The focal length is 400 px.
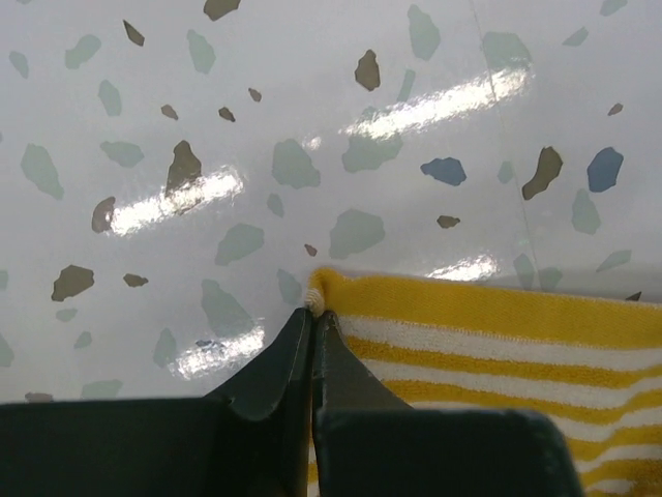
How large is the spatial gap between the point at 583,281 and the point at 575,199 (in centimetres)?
3.1

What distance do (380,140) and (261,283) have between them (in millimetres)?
67

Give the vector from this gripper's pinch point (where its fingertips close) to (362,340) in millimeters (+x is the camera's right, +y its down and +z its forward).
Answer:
(17, 8, 2)

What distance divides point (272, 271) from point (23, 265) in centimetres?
9.3

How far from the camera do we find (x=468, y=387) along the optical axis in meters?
0.15

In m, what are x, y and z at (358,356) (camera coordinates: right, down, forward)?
(0.008, 0.039, 0.151)

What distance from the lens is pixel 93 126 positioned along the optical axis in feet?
0.45

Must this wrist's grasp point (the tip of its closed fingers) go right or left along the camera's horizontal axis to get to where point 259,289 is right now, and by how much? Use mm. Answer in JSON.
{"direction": "left", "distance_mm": 21}

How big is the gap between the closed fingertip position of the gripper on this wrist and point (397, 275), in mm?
34

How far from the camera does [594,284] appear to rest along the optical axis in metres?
0.15

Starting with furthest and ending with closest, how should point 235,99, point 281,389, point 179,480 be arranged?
point 235,99
point 281,389
point 179,480

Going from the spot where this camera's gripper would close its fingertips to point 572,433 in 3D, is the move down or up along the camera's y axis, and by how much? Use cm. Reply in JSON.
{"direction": "down", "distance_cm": 4.6}

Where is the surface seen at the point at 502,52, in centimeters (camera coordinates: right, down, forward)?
(5.5, -6.7, 13.4)

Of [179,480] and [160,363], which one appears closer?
[179,480]

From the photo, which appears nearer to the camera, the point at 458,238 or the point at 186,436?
the point at 186,436

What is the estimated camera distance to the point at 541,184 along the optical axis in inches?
5.61

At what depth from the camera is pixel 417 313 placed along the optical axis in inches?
5.80

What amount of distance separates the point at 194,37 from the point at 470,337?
141mm

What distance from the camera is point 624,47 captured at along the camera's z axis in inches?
5.25

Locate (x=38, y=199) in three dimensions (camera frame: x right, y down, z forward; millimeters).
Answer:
(-107, -19, 143)

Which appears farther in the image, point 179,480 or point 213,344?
point 213,344

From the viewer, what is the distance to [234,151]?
0.458ft

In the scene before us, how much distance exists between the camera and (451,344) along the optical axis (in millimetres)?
149

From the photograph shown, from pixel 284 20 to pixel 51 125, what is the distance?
0.289ft

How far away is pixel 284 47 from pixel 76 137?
7.9cm

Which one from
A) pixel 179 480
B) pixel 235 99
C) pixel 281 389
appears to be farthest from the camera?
pixel 235 99

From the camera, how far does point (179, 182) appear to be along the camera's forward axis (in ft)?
0.47
